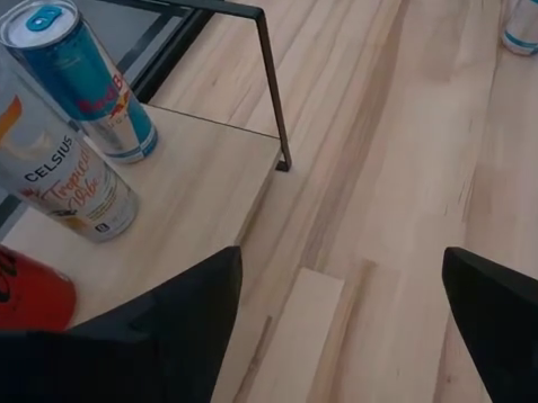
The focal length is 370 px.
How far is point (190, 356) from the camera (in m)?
0.070
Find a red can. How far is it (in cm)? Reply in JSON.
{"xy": [15, 295], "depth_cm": 22.5}
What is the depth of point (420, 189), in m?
0.370
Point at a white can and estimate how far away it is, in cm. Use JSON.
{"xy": [19, 144], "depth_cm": 20.5}
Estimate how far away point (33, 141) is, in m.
0.210
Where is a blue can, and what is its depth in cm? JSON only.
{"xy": [45, 35], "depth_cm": 23.3}
